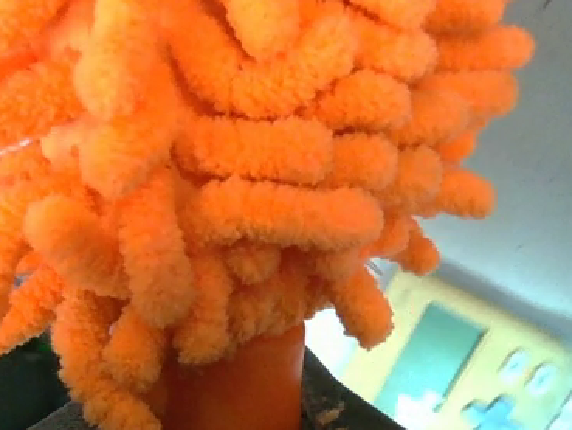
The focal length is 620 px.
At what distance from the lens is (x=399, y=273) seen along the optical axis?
0.238m

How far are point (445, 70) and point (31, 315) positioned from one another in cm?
6.9

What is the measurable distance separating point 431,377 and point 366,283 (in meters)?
0.161

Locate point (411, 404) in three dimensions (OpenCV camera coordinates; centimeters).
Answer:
(4.9, 7.4, 23.9)

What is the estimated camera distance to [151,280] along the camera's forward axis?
7.2cm

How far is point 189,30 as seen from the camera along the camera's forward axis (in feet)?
0.246

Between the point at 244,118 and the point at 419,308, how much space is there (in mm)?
175

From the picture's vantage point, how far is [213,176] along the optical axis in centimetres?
7.8

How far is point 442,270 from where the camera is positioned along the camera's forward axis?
247 mm

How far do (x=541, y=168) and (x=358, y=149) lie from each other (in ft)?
0.589

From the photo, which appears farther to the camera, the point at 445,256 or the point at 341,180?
the point at 445,256

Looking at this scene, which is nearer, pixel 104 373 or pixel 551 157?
pixel 104 373

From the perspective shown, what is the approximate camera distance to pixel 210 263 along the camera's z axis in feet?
0.260

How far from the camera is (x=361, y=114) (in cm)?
7.9

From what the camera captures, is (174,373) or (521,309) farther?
(521,309)

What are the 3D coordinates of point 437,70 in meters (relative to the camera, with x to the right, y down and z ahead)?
(0.022, -0.021, 0.093)

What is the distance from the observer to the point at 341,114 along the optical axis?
0.079m

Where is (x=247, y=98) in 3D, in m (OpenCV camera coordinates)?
(-0.005, -0.014, 0.076)

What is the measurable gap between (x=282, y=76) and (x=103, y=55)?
0.069 ft

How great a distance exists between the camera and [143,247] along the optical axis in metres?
0.072

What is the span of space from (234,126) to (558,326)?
19.7 centimetres
